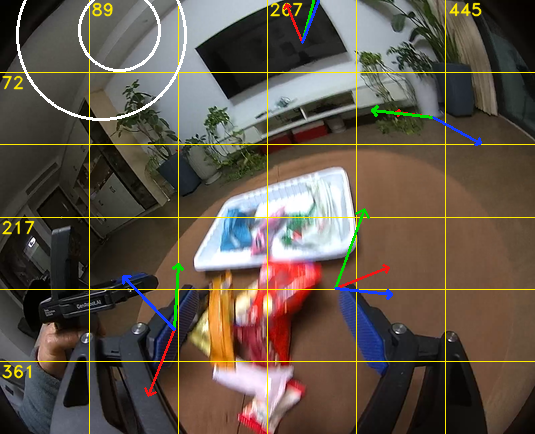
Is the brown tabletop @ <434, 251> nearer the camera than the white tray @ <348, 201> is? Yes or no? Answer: Yes.
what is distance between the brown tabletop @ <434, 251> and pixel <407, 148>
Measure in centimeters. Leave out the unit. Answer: 147.8
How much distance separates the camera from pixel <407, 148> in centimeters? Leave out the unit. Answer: 118.5
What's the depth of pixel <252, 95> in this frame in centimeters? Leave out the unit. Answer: 197.4
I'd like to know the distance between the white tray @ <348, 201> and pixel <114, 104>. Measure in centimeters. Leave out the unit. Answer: 387.0
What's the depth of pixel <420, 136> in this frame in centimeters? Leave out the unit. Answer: 119.6
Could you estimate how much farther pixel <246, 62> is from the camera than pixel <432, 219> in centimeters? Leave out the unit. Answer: 146.8
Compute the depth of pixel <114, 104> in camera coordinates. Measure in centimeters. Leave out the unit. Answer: 217.4
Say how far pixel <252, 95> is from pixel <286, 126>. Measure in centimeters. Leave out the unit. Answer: 59.5
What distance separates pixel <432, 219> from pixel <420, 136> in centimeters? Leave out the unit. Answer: 163.4
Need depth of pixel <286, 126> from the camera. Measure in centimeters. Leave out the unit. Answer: 197.6
